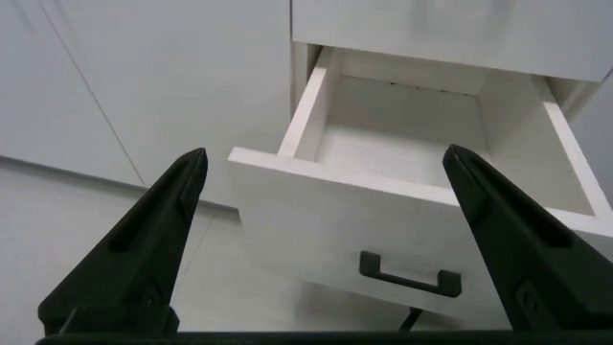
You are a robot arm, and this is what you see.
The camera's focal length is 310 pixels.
- Pixel [293, 81] farther than the drawer near [316, 195] by?
- Just about 17.5 cm.
- Tell me how far into the scene pixel [312, 321] sits, measured from the camera.
- It's roughly 68.9 cm from the lens.
- Of the two, pixel [14, 241] and pixel [30, 317], which one is farther back?
- It's pixel [14, 241].
